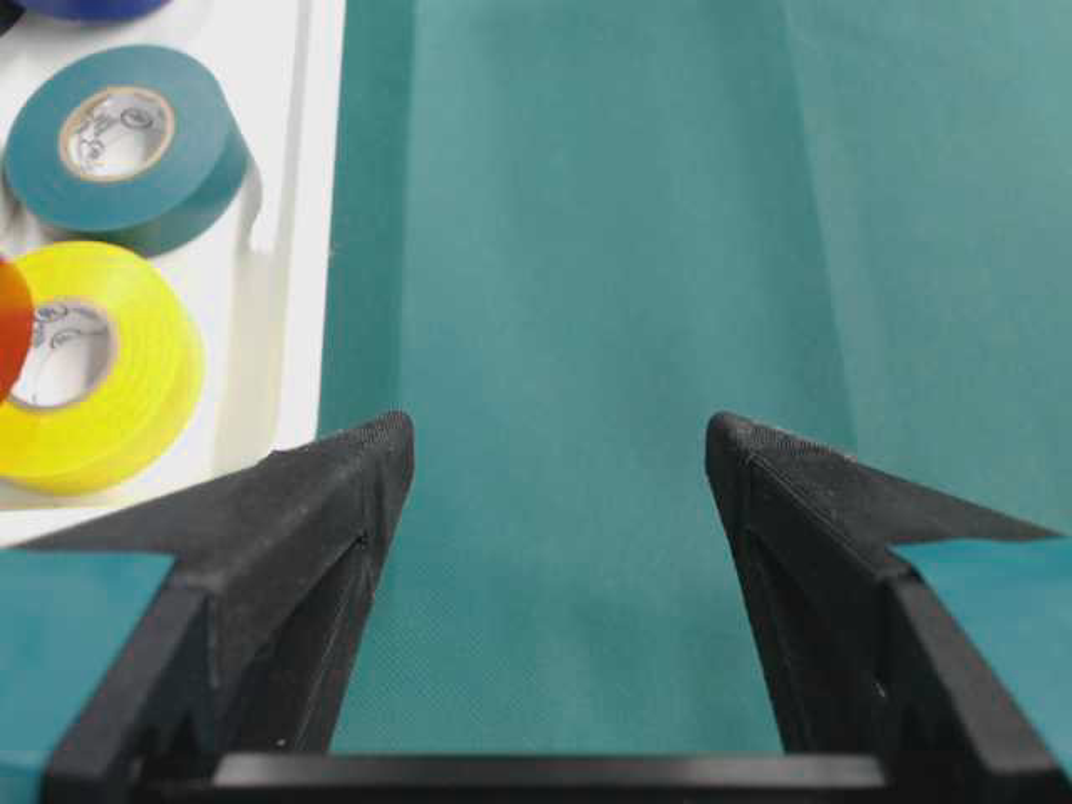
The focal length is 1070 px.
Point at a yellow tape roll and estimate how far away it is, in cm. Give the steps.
Position in the image: (106, 310)
Opposite edges: (91, 492), (116, 247)
Span in the image = sqrt((116 - 91)**2 + (492 - 247)**2) = 246 px
Physical span ~ 7.3 cm
Depth = focal length * physical span / span in the image = 1070 * 7.3 / 246 = 31.8 cm
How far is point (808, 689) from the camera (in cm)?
12.5
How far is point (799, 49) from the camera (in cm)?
35.7
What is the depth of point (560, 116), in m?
0.35
